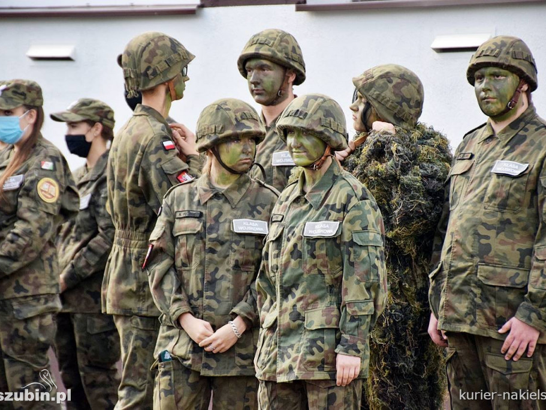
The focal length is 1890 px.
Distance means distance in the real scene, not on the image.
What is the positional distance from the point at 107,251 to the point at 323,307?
571 cm

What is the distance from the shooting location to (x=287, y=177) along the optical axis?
12265 mm

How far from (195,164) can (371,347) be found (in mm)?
2232

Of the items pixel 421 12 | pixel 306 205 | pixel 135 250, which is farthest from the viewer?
pixel 421 12

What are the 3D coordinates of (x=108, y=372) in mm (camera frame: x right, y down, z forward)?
(-1303, 1322, 14978)

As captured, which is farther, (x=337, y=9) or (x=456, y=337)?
(x=337, y=9)

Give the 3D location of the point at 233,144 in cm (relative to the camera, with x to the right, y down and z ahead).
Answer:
(-23, -35, 1098)

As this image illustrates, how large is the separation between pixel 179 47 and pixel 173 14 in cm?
514

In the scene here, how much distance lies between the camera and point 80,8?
19362mm

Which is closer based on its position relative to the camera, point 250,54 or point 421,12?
point 250,54

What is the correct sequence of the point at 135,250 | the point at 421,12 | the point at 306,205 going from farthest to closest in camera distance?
the point at 421,12, the point at 135,250, the point at 306,205

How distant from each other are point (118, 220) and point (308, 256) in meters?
3.49

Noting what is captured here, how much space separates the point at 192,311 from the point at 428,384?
174 cm

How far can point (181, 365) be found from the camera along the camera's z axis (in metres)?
10.8

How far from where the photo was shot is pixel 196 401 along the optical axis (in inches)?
423

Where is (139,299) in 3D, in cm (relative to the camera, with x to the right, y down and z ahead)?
(-88, 62, 1254)

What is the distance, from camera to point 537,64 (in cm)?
1477

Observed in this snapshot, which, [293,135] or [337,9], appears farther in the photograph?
[337,9]

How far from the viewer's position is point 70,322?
1549 cm

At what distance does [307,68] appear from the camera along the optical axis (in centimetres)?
1705

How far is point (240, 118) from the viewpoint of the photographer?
11.0 meters

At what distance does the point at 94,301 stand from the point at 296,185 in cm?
522

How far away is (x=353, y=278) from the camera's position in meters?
9.35
